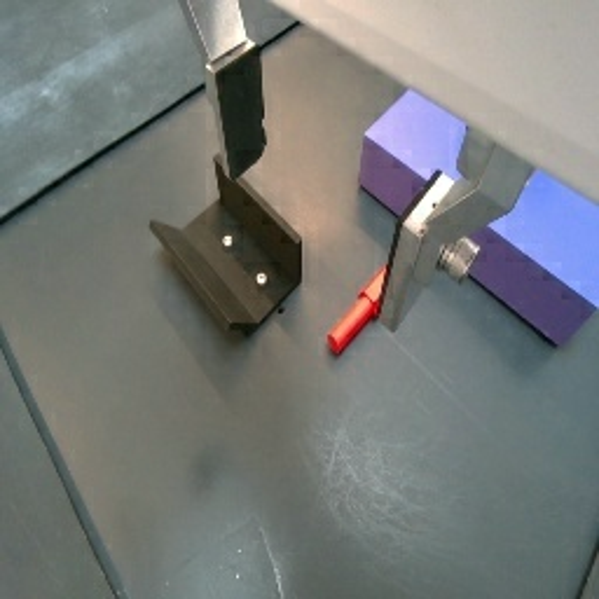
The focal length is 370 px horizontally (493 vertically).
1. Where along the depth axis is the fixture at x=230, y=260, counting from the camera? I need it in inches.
14.1in
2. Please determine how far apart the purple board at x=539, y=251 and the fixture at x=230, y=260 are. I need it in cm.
27.3cm
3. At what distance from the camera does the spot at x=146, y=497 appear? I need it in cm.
27.2cm
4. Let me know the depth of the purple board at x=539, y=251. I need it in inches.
11.9in
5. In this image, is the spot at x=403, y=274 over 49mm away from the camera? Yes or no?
Yes
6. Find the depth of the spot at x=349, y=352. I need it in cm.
32.4cm
